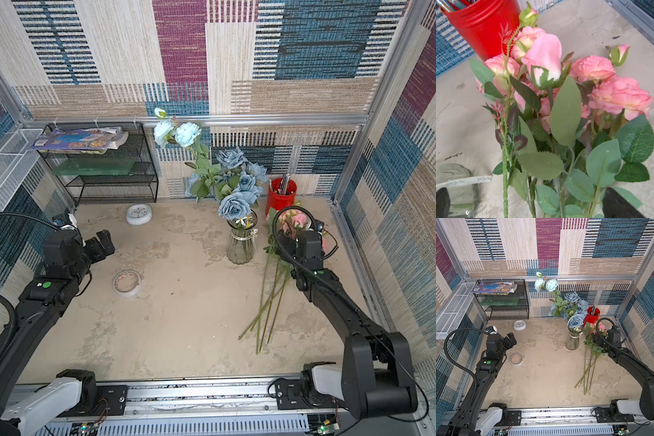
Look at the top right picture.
Vertically, in the gripper's view, how far is the pink flowers near (551, 58) from the jaws' center line in cm? Number only. Use signs: + is up.
6.1
how much do we translate the arm in the plane normal to the approach direction to target the vase near (448, 208)
Give it in cm. Number only. Positive means left and up.
[5.4, -0.7]
Where does the pink flowers near (551, 58) sit, left or right, with respect to the gripper?
right
How much more forward travel do the fingers need to be level with the pink flowers near (551, 58) in cm? Number only.
13.0
